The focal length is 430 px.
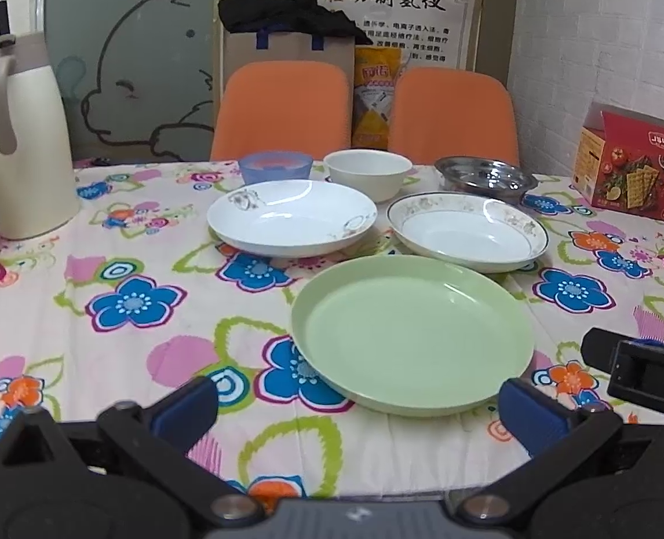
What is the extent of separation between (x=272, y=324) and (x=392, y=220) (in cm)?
18.5

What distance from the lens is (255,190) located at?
1.681ft

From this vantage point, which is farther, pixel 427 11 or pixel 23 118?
pixel 427 11

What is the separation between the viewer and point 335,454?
22.8 cm

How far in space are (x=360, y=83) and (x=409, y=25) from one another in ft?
0.99

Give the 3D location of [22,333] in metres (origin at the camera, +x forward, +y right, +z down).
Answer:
(0.302, -0.270, 0.053)

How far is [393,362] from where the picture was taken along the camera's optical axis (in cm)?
29.6

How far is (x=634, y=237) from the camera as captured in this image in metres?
0.50

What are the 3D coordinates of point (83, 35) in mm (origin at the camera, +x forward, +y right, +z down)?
(1371, -1044, -960)

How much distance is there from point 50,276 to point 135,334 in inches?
6.27

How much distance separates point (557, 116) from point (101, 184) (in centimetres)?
117.2

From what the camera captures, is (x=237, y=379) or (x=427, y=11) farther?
(x=427, y=11)

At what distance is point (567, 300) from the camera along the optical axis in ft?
1.19

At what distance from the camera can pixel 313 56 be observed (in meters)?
1.26

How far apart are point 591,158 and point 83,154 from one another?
1862 mm

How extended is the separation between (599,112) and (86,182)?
867mm

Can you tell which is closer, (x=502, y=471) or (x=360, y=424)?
(x=502, y=471)

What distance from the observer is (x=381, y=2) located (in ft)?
4.32

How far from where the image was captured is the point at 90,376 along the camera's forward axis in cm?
26.9

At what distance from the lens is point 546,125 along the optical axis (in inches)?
45.67

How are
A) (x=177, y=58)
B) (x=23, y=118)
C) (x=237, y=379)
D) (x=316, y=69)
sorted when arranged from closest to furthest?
1. (x=237, y=379)
2. (x=23, y=118)
3. (x=316, y=69)
4. (x=177, y=58)

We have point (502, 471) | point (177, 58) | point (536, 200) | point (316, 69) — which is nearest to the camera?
point (502, 471)

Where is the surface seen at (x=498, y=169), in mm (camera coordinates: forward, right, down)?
(582, 240, -147)
